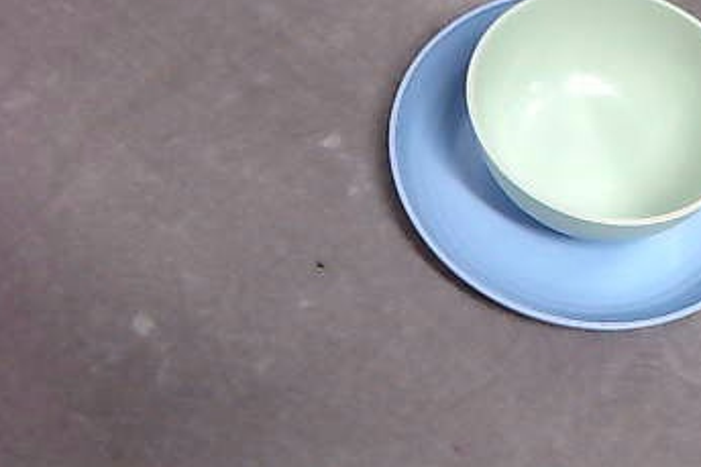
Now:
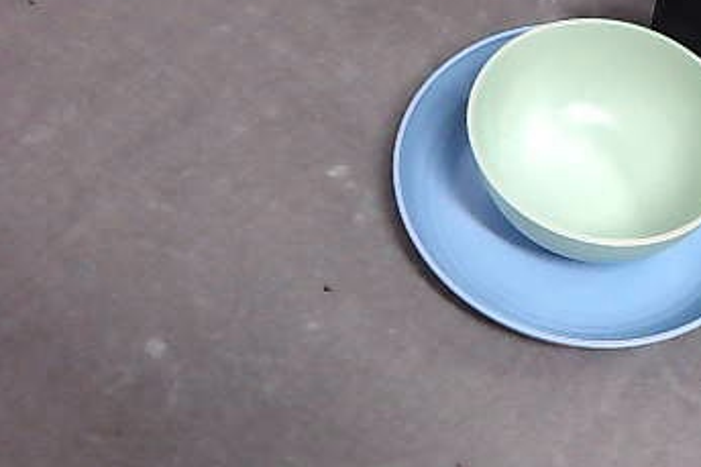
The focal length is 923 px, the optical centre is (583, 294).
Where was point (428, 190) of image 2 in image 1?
[425, 162]
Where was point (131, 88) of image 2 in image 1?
[115, 52]
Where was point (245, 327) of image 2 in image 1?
[236, 304]
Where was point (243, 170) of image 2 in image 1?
[233, 139]
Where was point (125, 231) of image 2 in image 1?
[110, 202]
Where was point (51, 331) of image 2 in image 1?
[35, 306]
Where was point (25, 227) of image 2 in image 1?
[6, 197]
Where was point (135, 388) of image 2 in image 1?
[122, 366]
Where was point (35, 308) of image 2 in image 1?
[18, 283]
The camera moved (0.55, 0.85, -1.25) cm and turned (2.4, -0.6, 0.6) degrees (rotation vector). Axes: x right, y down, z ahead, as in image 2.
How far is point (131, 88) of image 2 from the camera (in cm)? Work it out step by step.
Match in image 1: (115, 52)
Lens distortion: small
Without the rotation = (115, 52) rotated by (-2.4, 0.6, -0.6) degrees = (129, 99)
Parallax in y = 99 − 88 = 11 px
Pixels from centre = 99 − 294 = -195 px
Depth = (focal length × move down − pixels from centre × move ahead) ÷ parallax = (923 × 0.85 − (-195) × (-1.25)) ÷ 11 = (784.55 − 243.75) ÷ 11 = 540.8 ÷ 11 = 49.2 cm
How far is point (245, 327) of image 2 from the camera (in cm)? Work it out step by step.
Match in image 1: (236, 304)
Lens distortion: small
Without the rotation = (236, 304) rotated by (-2.4, 0.6, -0.6) degrees = (247, 346)
Parallax in y = 346 − 327 = 19 px
Pixels from centre = 346 − 294 = 52 px
Depth = (focal length × move down − pixels from centre × move ahead) ÷ parallax = (923 × 0.85 − 52 × (-1.25)) ÷ 19 = (784.55 − (-65)) ÷ 19 = 849.55 ÷ 19 = 44.7 cm
